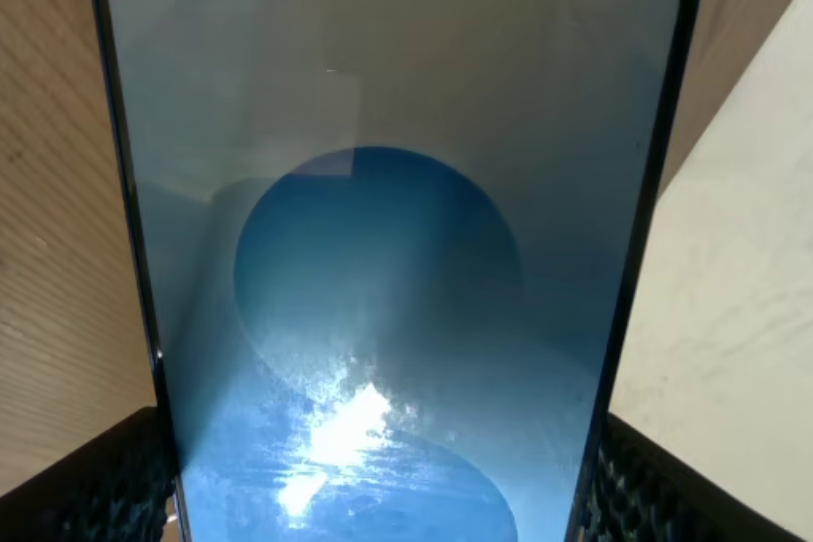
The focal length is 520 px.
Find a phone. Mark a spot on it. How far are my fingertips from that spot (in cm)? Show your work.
Where the fingertips would meet: pixel (376, 439), depth ~ 9.5 cm
Phone: pixel (394, 126), depth ~ 6.7 cm
Forward = object depth - fingertip depth = 6.7 - 9.5 = -2.8 cm
Right of the fingertips ~ 0.3 cm
Down from the fingertips ~ -5.1 cm
Distance = sqrt(forward**2 + right**2 + down**2) = sqrt((-2.8)**2 + 0.3**2 + (-5.1)**2) = 5.8 cm
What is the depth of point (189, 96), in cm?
6.6
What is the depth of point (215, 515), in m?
0.09
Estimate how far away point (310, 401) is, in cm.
8.4
